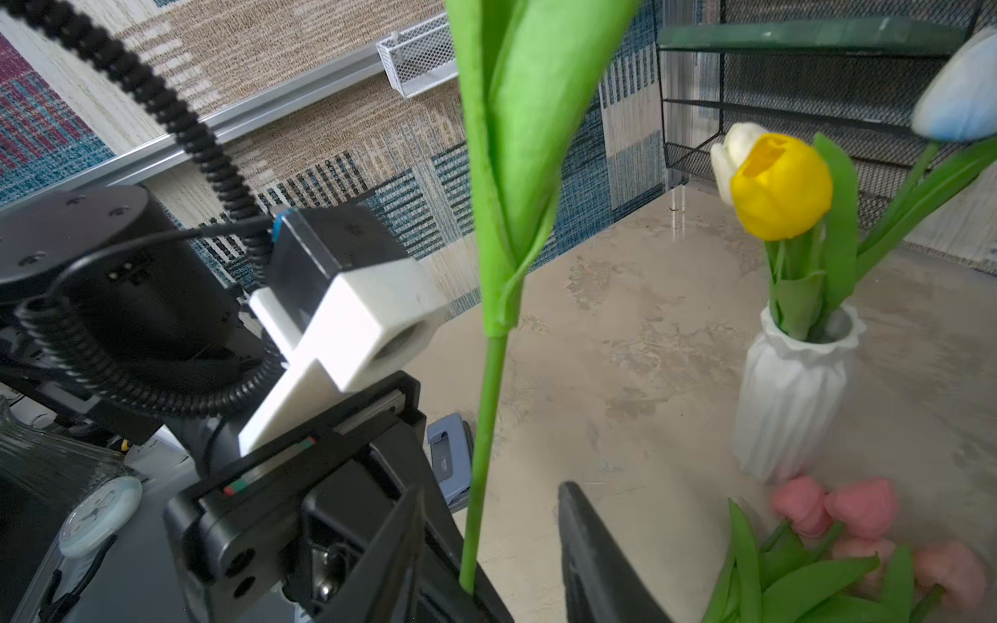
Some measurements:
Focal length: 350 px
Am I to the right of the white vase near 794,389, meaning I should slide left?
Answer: No.
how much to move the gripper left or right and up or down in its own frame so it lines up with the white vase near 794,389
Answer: It's 20.9 centimeters right and 6.9 centimeters down.
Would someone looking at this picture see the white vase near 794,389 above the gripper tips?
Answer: Yes.
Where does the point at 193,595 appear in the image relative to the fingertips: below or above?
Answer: The point at 193,595 appears below the fingertips in the image.
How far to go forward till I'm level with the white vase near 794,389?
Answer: 13.5 centimeters or so.
